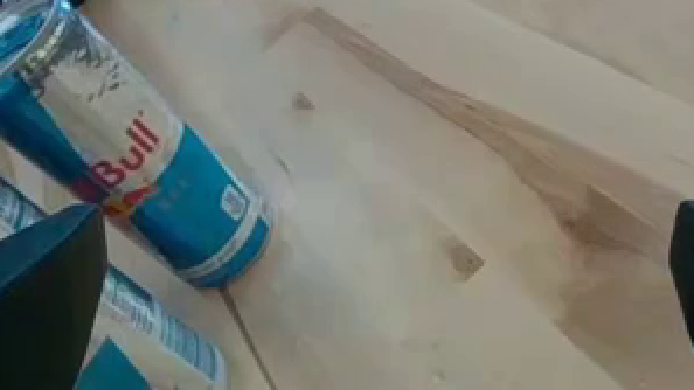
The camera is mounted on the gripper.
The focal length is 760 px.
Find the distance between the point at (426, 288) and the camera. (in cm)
Approximately 28 centimeters.
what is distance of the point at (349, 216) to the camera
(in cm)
Approximately 32 centimeters.
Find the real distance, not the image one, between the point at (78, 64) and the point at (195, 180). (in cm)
Approximately 7 centimeters.
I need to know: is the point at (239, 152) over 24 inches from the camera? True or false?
False.
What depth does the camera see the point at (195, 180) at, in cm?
Approximately 31 centimeters.
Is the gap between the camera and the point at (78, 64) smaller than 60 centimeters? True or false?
True.
